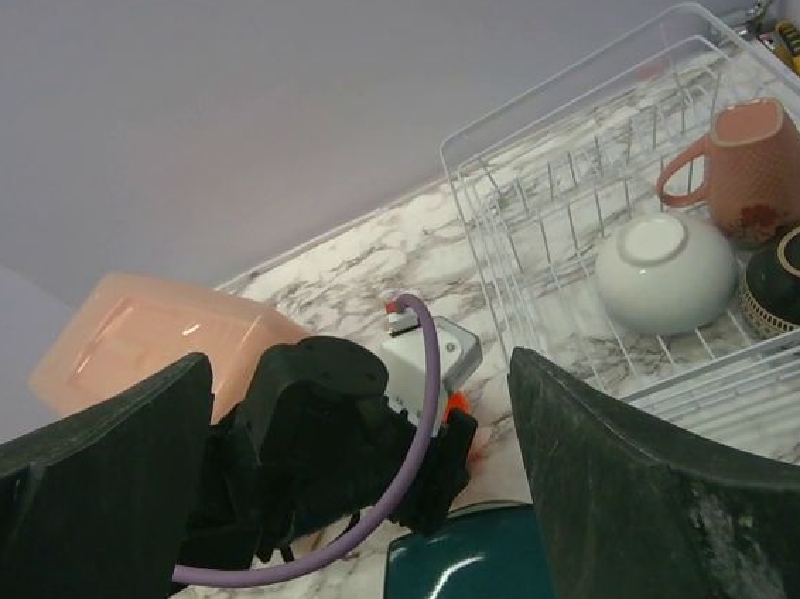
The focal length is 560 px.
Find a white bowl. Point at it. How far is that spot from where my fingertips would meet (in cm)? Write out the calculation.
Where the fingertips would meet: at (358, 364), depth ≈ 14.9 cm
White bowl: at (667, 274), depth ≈ 45.4 cm
Ahead = object depth - fingertip depth = 45.4 - 14.9 = 30.5 cm
Right of the fingertips ≈ 24.2 cm
Down from the fingertips ≈ -3.3 cm
Straight-line distance = sqrt(ahead^2 + right^2 + down^2) = sqrt(30.5^2 + 24.2^2 + (-3.3)^2) = 39.1 cm
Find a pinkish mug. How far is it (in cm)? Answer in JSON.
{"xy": [755, 188], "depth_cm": 44.5}
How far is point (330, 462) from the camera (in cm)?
30.8
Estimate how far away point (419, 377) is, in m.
0.364
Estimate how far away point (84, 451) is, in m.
0.085
